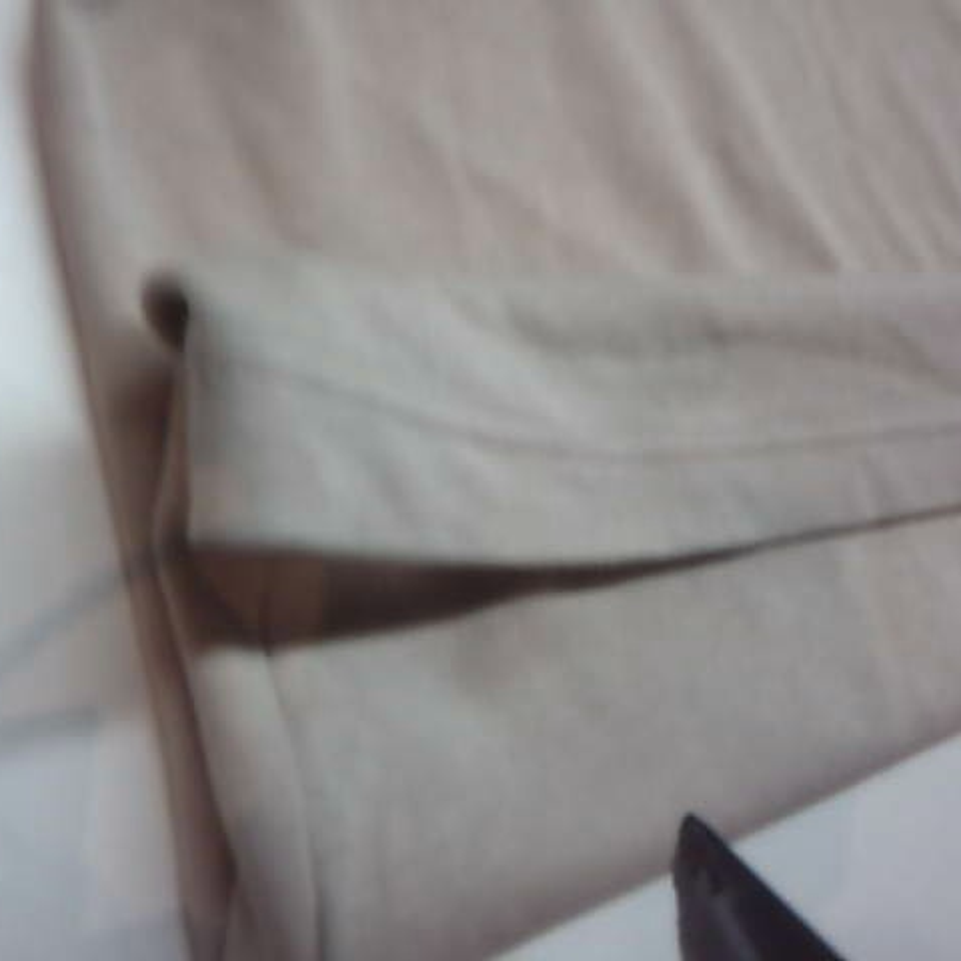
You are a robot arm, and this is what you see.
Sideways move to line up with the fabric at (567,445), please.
3.9cm to the right, more or less.
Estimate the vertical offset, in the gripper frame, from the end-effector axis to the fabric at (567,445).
0.2cm up.
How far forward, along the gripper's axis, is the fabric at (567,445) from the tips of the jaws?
Something like 9.0cm.
